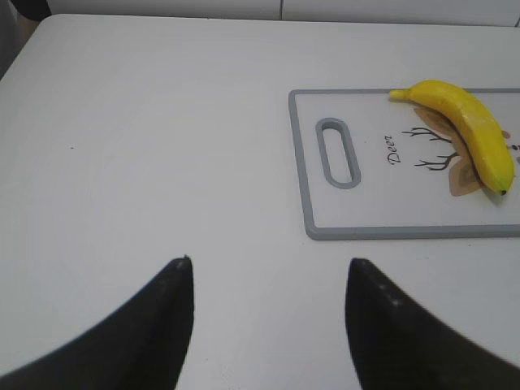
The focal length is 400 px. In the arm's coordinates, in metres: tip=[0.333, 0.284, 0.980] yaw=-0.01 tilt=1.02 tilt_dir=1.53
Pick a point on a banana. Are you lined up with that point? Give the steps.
Banana: pixel (474, 121)
Going straight down, the gripper lands: below the picture
Offset right in the picture: about 0.247 m
Offset up in the picture: about 0.291 m
Picture right, in the arm's axes = (cos(yaw), sin(yaw)) = (cos(-0.01), sin(-0.01)) = (1.000, -0.010)
Picture up, in the arm's axes = (-sin(yaw), cos(yaw)) = (0.010, 1.000)
Move = offset right * picture right + offset up * picture up = 0.247 * (1.000, -0.010) + 0.291 * (0.010, 1.000) = (0.250, 0.289) m
Target = tip + move = (0.333, 0.284) + (0.250, 0.289) = (0.583, 0.573) m
Distance to move = sqrt(0.250^2 + 0.289^2) = 0.382 m
Lined up (within 0.02 m)? 0.382 >= 0.02, so no
